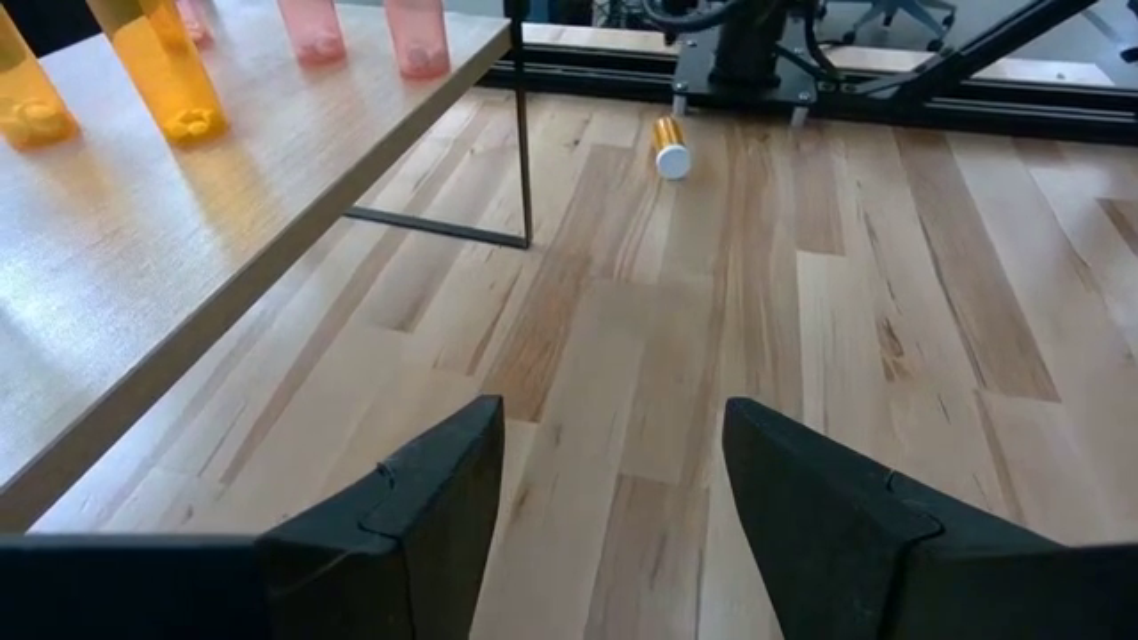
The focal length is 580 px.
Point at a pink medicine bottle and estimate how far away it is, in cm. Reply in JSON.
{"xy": [429, 52], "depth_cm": 24.2}
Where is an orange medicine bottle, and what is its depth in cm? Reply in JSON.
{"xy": [160, 43], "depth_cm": 19.7}
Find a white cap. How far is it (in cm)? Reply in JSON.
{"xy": [673, 159], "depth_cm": 44.6}
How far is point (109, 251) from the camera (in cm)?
16.5
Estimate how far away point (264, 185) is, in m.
0.188
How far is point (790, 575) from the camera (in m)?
0.082
